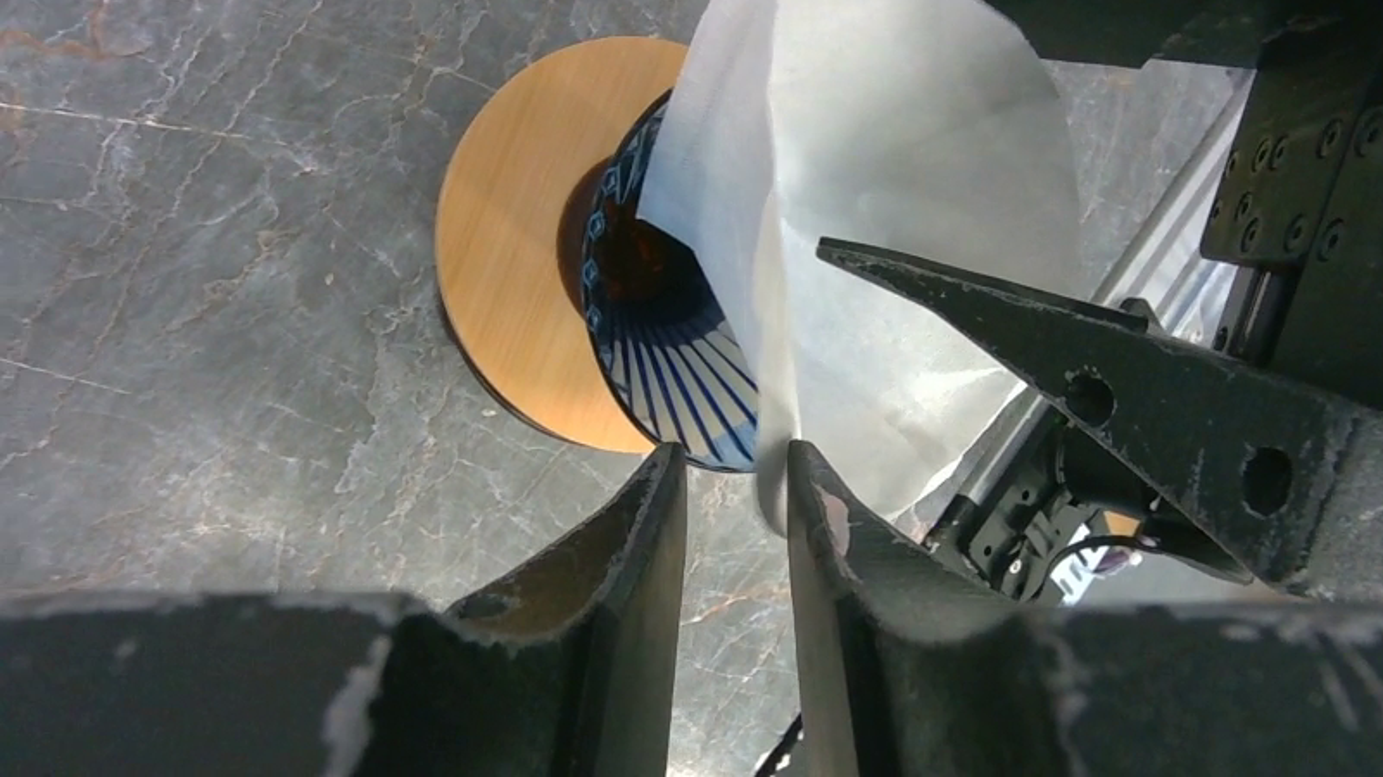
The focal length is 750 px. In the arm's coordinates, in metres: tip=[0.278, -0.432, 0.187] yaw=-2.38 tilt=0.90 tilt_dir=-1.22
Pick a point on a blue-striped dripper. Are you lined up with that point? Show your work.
Blue-striped dripper: at (675, 347)
Going straight down, the gripper lands at: (613, 409)
Gap right in the picture ≈ 0.012 m
Gap up in the picture ≈ 0.019 m
Picture right, in the arm's axes = (cos(yaw), sin(yaw)) = (cos(-2.38), sin(-2.38)) = (-0.724, -0.690)
Picture up, in the arm's axes = (-sin(yaw), cos(yaw)) = (0.690, -0.724)
Move = gap right × picture right + gap up × picture up = 0.012 × (-0.724, -0.690) + 0.019 × (0.690, -0.724) = (0.004, -0.022) m
Target = tip + move = (0.278, -0.432) + (0.004, -0.022) = (0.282, -0.454) m
Length of the move = √(0.004² + (-0.022)²) = 0.022 m
Lined up (within 0.02 m)? 0.022 ≥ 0.02, so no
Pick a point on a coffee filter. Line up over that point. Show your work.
Coffee filter: at (864, 171)
Going straight down, the gripper lands at: (613, 409)
Gap right in the picture ≈ 0.022 m
Gap up in the picture ≈ 0.056 m
Picture right, in the arm's axes = (cos(yaw), sin(yaw)) = (cos(-2.38), sin(-2.38)) = (-0.724, -0.690)
Picture up, in the arm's axes = (-sin(yaw), cos(yaw)) = (0.690, -0.724)
Move = gap right × picture right + gap up × picture up = 0.022 × (-0.724, -0.690) + 0.056 × (0.690, -0.724) = (0.023, -0.056) m
Target = tip + move = (0.278, -0.432) + (0.023, -0.056) = (0.301, -0.488) m
Length of the move = √(0.023² + (-0.056)²) = 0.061 m
Already lined up (within 0.02 m)? 0.061 ≥ 0.02, so no
